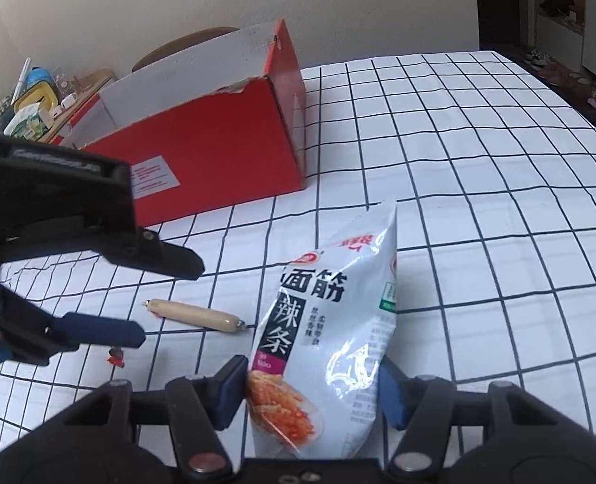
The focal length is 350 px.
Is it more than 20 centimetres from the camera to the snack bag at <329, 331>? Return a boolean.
False
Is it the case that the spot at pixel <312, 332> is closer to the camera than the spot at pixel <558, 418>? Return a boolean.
False
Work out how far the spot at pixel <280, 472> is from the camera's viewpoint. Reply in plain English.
The spot at pixel <280, 472> is at a depth of 5.2 centimetres.
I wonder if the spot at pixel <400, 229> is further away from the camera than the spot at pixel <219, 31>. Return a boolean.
False
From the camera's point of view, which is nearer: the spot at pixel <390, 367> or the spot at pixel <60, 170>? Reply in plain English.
Between the spot at pixel <390, 367> and the spot at pixel <60, 170>, the one that comes first in depth is the spot at pixel <60, 170>.
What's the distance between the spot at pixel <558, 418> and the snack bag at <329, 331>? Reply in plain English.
Measured point to point, the spot at pixel <558, 418> and the snack bag at <329, 331> are 8.9 centimetres apart.
